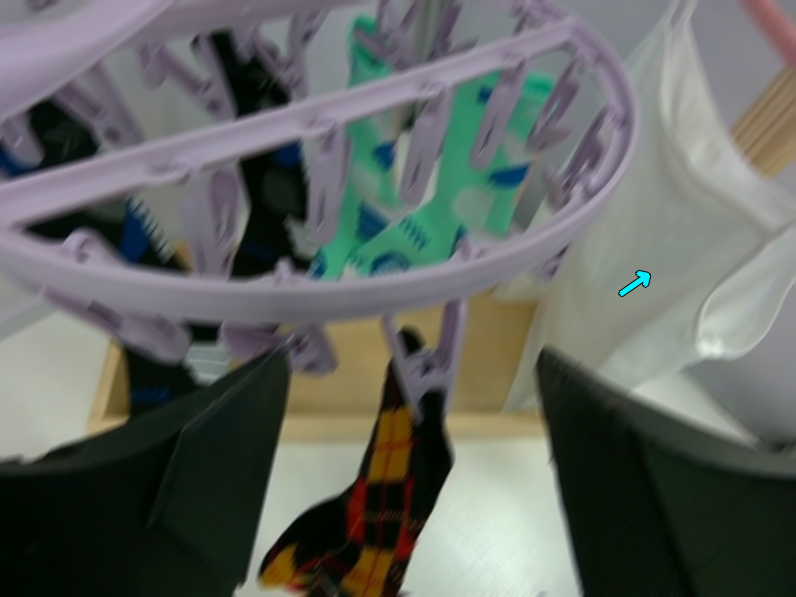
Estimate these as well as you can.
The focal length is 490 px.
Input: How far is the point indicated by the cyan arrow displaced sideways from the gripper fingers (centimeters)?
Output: right: 17.9 cm
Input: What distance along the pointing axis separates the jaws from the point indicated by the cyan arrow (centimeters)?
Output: 16.7 cm
